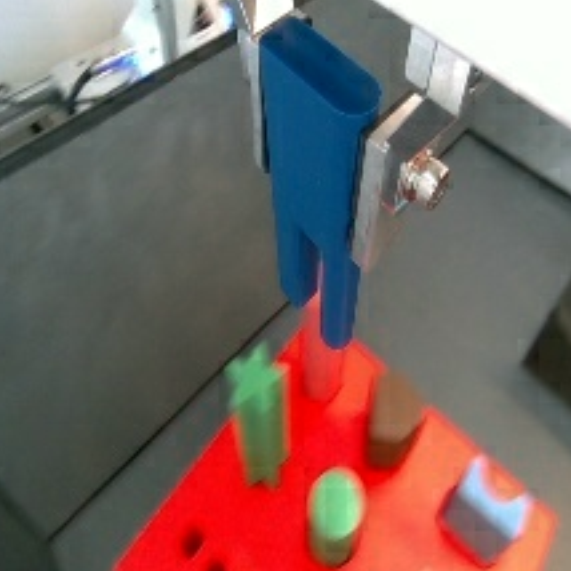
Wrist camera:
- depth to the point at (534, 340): 40.5 cm
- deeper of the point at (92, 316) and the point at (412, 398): the point at (92, 316)
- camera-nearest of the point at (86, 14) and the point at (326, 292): the point at (326, 292)
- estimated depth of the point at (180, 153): 40.3 cm
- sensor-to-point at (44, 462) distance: 35.0 cm
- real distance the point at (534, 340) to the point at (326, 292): 33.5 cm
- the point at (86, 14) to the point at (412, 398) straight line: 82.6 cm
